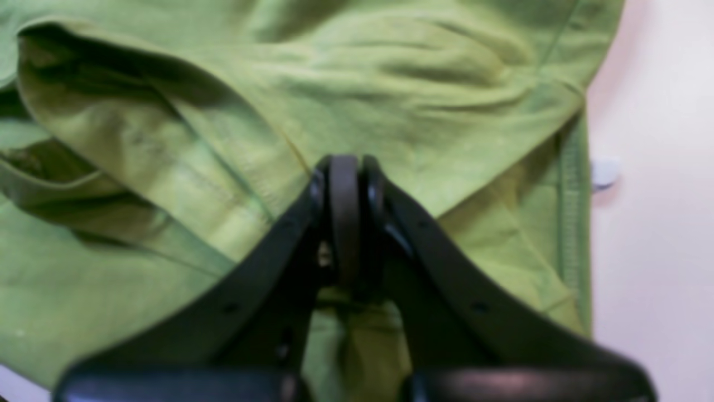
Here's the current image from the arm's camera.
the T-shirt located at column 390, row 73 distance from viewpoint: 10.8 centimeters
depth reading for point column 102, row 58: 10.5 centimeters
measured depth of point column 493, row 54: 11.0 centimeters
point column 293, row 158 distance to camera: 10.7 centimeters
point column 581, row 117 camera distance: 11.0 centimeters
point column 623, row 320 depth estimate: 11.4 centimeters
